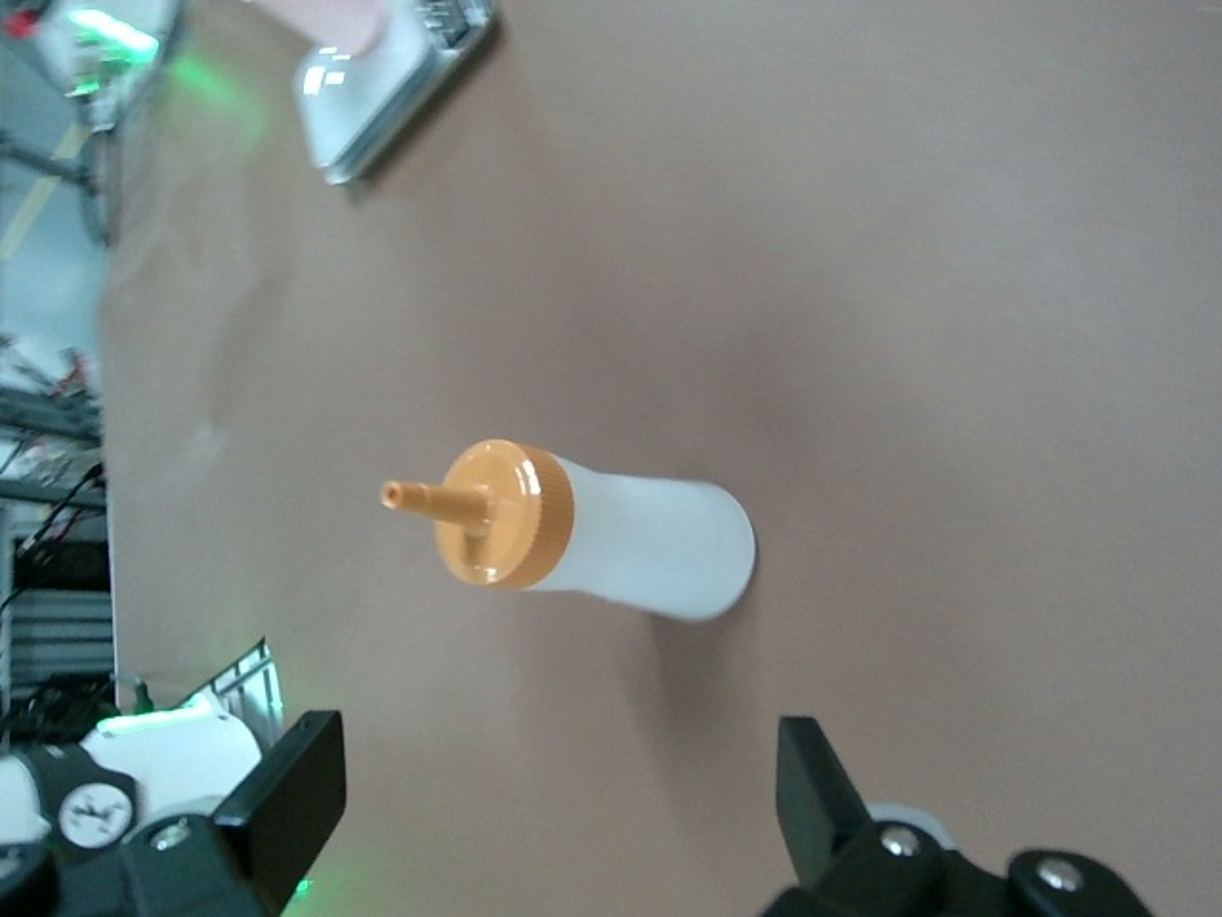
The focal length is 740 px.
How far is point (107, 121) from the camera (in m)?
1.05
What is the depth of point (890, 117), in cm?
37.2
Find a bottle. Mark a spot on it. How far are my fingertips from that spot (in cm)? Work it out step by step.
Where the fingertips would meet: at (567, 731), depth ≈ 16.4 cm
Bottle: at (531, 520), depth ≈ 25.0 cm
Ahead = object depth − fingertip depth = 25.0 − 16.4 = 8.6 cm
Right of the fingertips ≈ -1.8 cm
Down from the fingertips ≈ -4.0 cm
Straight-line distance = √(ahead² + right² + down²) = √(8.6² + (-1.8)² + (-4.0)²) = 9.7 cm
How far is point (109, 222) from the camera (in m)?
1.01
